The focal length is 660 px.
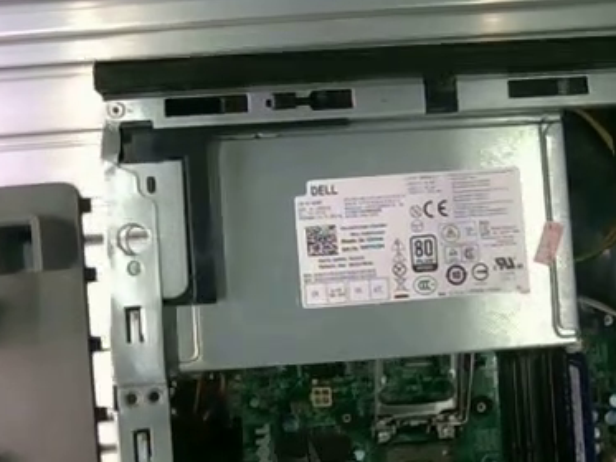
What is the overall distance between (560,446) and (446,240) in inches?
7.95

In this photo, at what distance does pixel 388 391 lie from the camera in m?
0.362

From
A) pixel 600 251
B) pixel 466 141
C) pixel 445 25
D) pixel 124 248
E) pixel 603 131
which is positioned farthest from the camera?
pixel 445 25

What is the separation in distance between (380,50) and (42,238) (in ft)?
0.668

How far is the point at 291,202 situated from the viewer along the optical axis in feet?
0.719

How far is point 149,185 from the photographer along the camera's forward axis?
20.3 cm

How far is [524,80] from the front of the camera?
21.7 centimetres

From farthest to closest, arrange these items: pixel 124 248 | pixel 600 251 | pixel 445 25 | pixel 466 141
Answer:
1. pixel 445 25
2. pixel 600 251
3. pixel 466 141
4. pixel 124 248

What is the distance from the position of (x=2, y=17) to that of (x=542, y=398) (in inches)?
14.67

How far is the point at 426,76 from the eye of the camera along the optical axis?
213 mm

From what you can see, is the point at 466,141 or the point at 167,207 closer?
the point at 167,207

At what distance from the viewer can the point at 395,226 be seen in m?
0.222

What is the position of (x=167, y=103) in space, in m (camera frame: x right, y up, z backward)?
(-0.045, 0.041, -0.206)

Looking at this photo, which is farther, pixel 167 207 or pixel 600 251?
pixel 600 251

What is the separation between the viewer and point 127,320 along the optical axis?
0.202 m

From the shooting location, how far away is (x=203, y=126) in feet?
0.685

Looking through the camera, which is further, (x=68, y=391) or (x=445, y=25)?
(x=445, y=25)

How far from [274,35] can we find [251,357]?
0.225 m

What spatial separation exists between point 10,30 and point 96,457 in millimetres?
249

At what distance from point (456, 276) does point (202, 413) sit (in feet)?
0.621

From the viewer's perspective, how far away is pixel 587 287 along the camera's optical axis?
376 millimetres

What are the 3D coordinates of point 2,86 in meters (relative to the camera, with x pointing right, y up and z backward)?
(-0.177, 0.084, -0.365)

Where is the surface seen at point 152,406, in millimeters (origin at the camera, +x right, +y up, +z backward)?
(-48, -54, -202)
